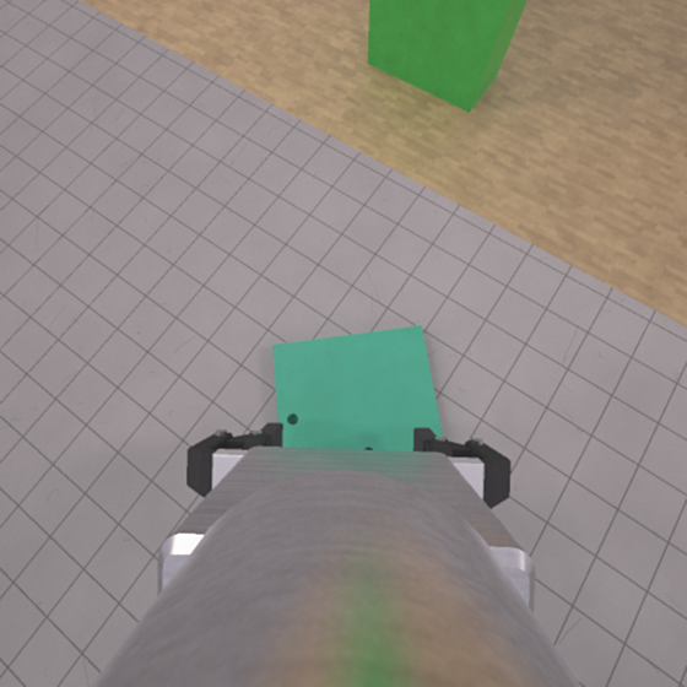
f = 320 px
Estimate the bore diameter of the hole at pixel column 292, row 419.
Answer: about 0.6cm
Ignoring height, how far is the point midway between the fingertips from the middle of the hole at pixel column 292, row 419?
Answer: about 3.3cm
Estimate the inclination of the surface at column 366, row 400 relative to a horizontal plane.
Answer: about 0°
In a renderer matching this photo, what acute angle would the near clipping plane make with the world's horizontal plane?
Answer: about 14°
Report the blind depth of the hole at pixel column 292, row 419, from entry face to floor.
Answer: about 0.6cm
